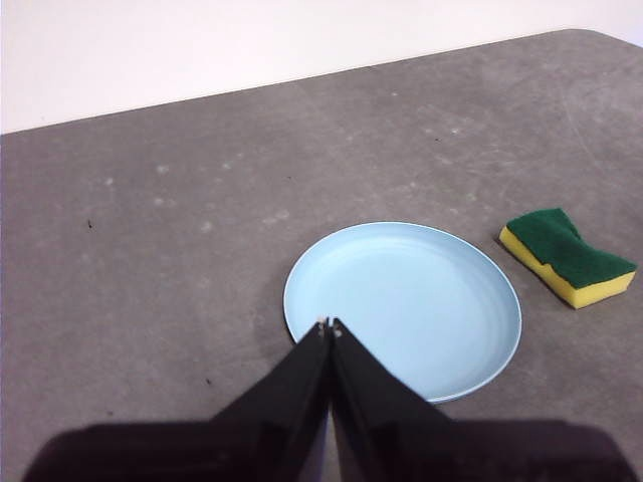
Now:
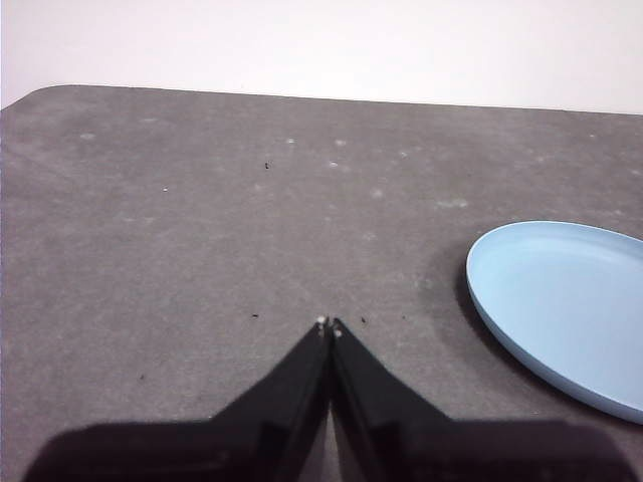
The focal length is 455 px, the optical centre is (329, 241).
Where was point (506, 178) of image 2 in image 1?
[321, 171]
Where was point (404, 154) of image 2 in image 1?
[227, 166]
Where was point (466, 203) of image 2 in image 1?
[288, 213]
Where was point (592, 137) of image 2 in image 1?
[394, 95]
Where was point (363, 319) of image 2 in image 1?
[207, 380]
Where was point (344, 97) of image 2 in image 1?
[157, 102]
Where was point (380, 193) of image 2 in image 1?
[209, 225]
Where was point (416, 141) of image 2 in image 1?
[237, 145]
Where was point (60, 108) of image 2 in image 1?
out of view
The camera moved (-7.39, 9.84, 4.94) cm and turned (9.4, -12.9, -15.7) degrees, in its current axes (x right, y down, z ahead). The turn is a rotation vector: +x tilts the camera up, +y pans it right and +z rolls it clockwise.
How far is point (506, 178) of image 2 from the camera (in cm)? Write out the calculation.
In image 1: (321, 171)
Lens distortion: small
Corrected for the turn = (321, 171) rotated by (-9.4, 12.9, 15.7) degrees = (433, 259)
Disparity in y = 259 - 178 = 81 px
Pixels from centre = 259 - 241 = 18 px
Depth = (focal length * move down - pixels from centre * move ahead) / disparity = (455 * 9.84 - 18 * 4.94) / 81 = (4477.2 - 88.92) / 81 = 4388.28 / 81 = 54.2 cm
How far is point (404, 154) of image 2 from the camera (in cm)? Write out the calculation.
In image 1: (227, 166)
Lens distortion: small
Corrected for the turn = (227, 166) rotated by (-9.4, 12.9, 15.7) degrees = (344, 231)
Disparity in y = 231 - 154 = 77 px
Pixels from centre = 231 - 241 = -10 px
Depth = (focal length * move down - pixels from centre * move ahead) / disparity = (455 * 9.84 - (-10) * 4.94) / 77 = (4477.2 - (-49.4)) / 77 = 4526.6 / 77 = 58.8 cm
